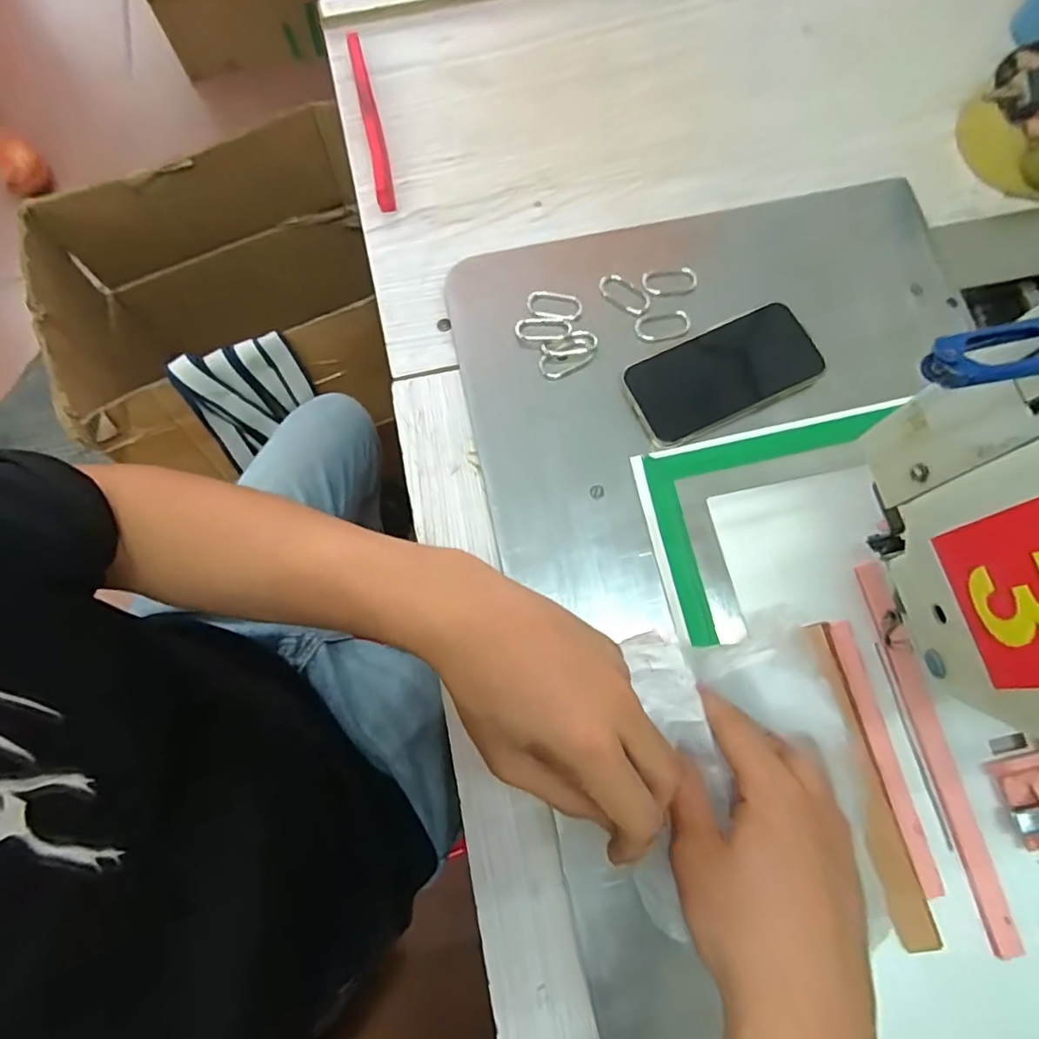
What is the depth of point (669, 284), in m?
0.482
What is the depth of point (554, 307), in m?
0.474
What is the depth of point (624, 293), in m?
0.477
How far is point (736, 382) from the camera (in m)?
0.447
